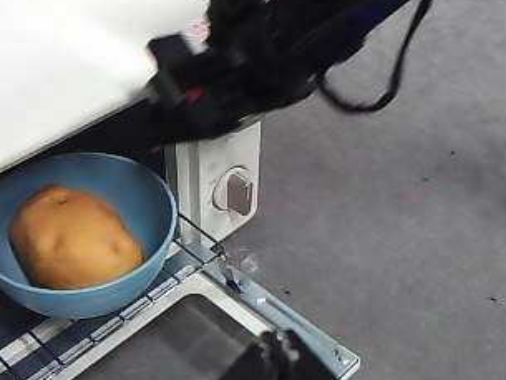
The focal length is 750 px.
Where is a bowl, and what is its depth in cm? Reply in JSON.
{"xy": [160, 223], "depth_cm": 50.6}
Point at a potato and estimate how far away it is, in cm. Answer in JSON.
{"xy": [75, 236], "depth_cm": 45.8}
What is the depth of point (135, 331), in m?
0.56
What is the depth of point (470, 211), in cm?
68.9
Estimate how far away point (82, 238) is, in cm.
45.8
